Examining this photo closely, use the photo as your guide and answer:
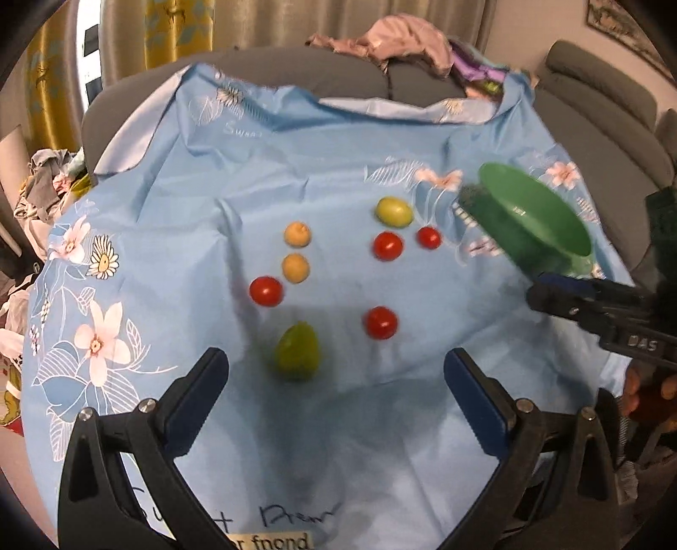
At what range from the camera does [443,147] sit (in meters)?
0.502

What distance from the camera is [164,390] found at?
15.8 centimetres

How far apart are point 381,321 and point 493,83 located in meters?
0.815

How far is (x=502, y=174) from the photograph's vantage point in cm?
33.8

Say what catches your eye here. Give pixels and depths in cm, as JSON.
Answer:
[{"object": "red tomato", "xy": [381, 322], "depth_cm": 20.4}]

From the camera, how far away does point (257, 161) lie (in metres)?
0.329

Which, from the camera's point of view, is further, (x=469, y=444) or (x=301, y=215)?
(x=301, y=215)

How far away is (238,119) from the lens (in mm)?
442

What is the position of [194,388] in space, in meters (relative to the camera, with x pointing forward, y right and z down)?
(0.074, -0.050, 0.038)

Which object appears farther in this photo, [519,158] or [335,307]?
[519,158]

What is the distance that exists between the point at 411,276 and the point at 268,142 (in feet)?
1.211

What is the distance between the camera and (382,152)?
0.443 meters

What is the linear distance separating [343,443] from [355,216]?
248 mm

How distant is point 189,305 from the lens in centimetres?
20.6

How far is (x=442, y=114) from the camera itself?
554 millimetres

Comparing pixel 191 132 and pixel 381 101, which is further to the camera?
pixel 381 101

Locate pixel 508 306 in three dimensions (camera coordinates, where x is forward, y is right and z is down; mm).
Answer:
(226, 174, 30)

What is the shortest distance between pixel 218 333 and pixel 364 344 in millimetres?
117
